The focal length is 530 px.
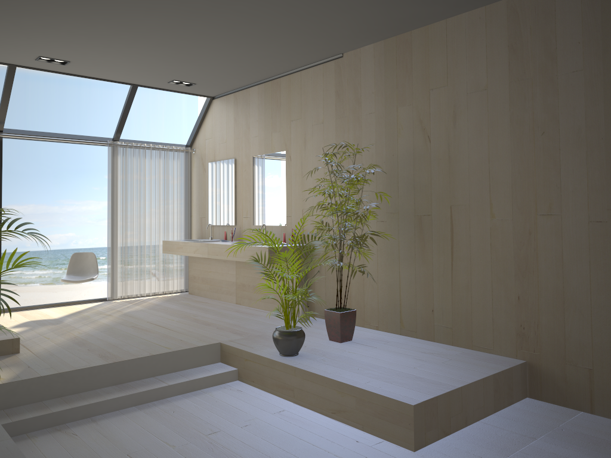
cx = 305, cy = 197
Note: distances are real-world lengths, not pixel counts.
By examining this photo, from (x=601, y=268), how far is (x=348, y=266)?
1.95 m

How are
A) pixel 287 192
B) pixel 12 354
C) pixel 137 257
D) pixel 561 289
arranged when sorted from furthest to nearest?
pixel 137 257
pixel 287 192
pixel 12 354
pixel 561 289

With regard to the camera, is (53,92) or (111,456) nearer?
(111,456)

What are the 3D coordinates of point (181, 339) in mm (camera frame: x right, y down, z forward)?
(-1114, 1269, 4728)

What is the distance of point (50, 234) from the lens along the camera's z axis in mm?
15797

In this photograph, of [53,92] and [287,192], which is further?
[53,92]

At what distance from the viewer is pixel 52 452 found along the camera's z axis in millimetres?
3049

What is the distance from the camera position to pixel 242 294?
21.3 feet

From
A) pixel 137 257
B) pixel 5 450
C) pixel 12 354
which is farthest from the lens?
pixel 137 257

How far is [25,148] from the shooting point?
15547 mm

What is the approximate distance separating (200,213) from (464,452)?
5.28m

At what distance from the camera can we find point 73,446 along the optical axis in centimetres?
313

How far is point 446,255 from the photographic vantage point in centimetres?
445

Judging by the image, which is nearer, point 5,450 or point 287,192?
point 5,450

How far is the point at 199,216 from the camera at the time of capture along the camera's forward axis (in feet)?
24.8

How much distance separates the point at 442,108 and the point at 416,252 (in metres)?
1.28

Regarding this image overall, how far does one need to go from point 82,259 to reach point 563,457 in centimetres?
550

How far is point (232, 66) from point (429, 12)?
7.78ft

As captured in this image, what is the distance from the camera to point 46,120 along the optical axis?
52.0 feet

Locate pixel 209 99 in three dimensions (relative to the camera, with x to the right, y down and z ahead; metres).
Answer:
(-1.33, -1.35, 7.32)

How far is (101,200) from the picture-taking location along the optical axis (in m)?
16.5

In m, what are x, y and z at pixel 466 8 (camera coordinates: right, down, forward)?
(1.30, -1.53, 4.27)

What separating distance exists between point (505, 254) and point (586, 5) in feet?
6.10
